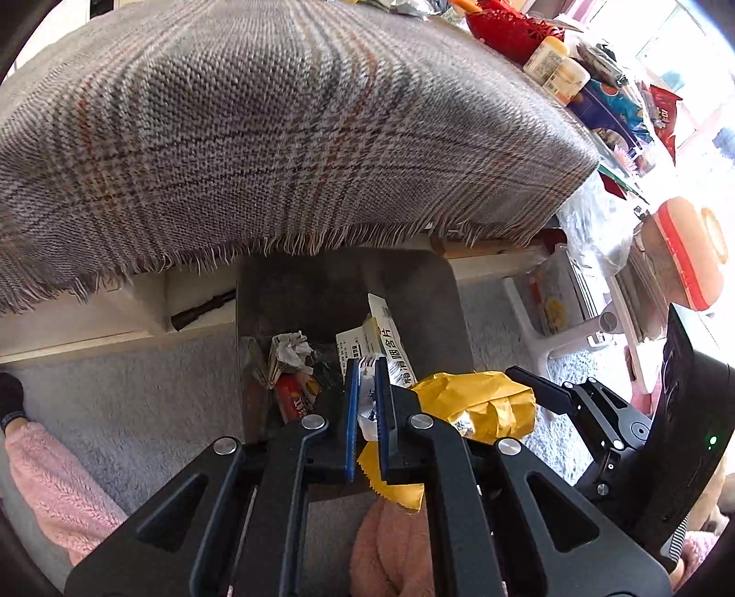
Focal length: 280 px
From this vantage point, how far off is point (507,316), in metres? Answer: 0.574
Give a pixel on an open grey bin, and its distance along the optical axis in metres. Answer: (322,285), 0.212 metres
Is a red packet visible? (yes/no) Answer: yes
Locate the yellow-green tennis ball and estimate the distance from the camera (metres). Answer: no yellow-green tennis ball in this image
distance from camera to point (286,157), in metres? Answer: 0.120
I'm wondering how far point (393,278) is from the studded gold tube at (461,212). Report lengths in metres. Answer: studded gold tube not found
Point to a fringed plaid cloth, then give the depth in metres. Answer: (276,138), 0.107 metres
